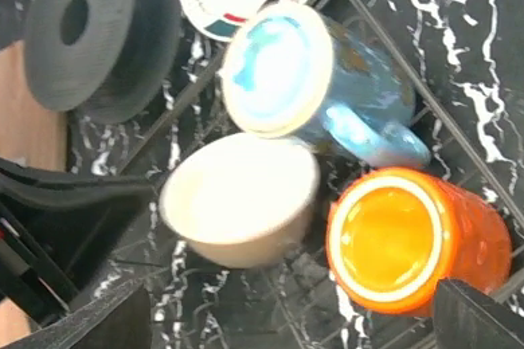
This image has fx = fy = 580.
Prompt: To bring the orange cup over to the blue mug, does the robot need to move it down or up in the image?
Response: up

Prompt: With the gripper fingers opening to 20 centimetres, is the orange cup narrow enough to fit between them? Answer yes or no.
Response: Yes.

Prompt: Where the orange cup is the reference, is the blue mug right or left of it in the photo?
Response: left

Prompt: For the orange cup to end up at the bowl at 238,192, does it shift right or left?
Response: left

